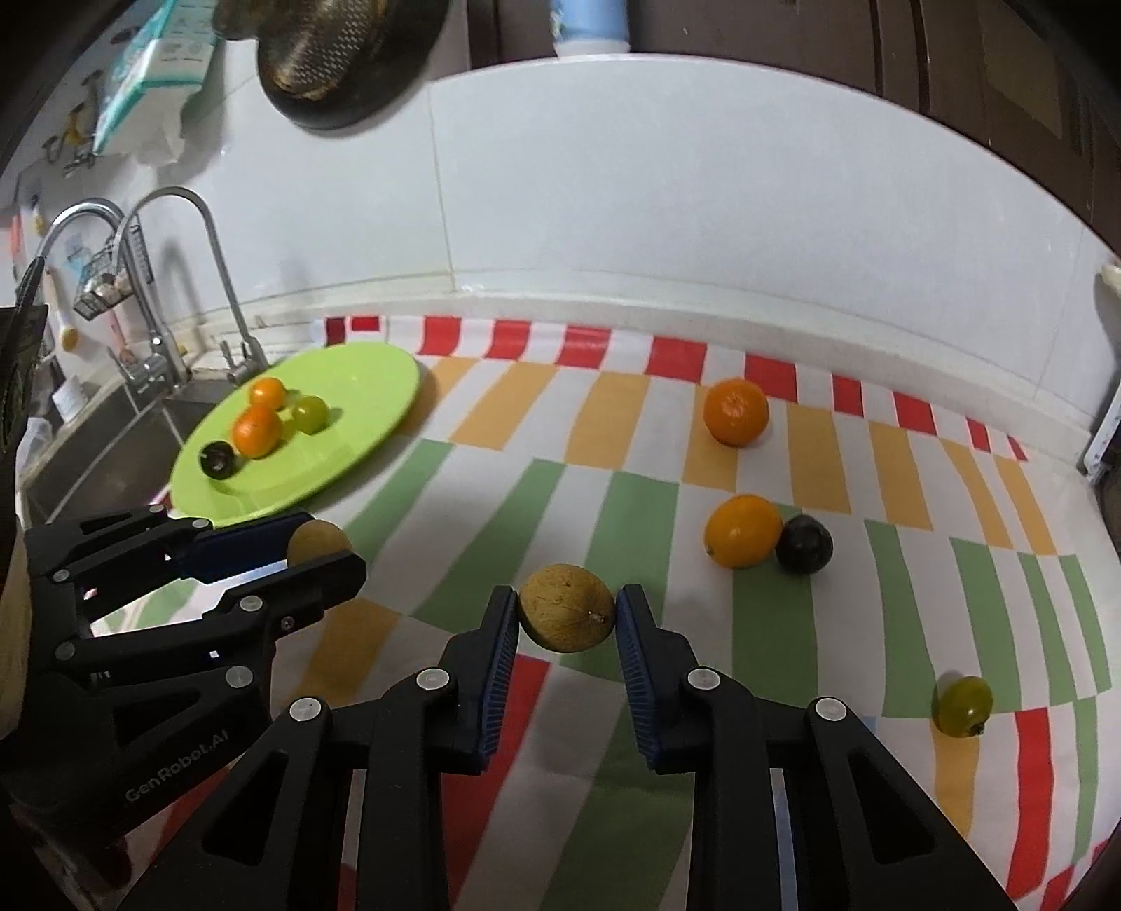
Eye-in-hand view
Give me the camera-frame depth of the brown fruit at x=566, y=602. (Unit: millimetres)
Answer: 108 mm.
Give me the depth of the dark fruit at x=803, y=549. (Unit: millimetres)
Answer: 171 mm.
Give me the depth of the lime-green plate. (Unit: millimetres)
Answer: 309 mm.
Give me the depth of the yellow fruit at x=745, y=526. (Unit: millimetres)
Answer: 174 mm.
